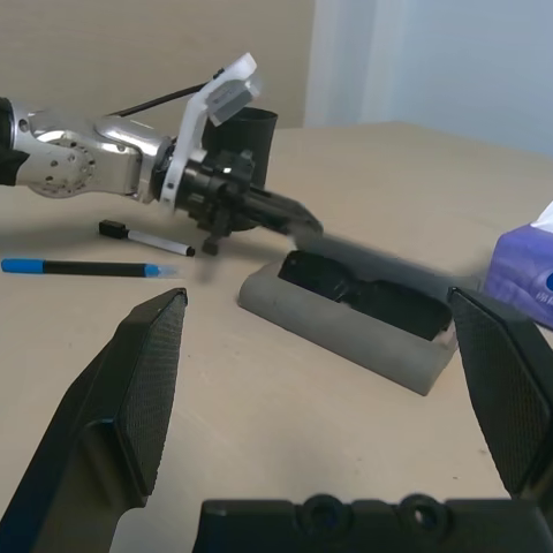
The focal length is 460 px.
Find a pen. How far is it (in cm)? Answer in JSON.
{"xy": [12, 265], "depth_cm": 38.2}
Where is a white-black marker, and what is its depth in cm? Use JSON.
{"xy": [111, 229], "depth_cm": 45.5}
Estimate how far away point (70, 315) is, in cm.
34.3
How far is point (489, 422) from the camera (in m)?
0.104
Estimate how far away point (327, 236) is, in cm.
39.4
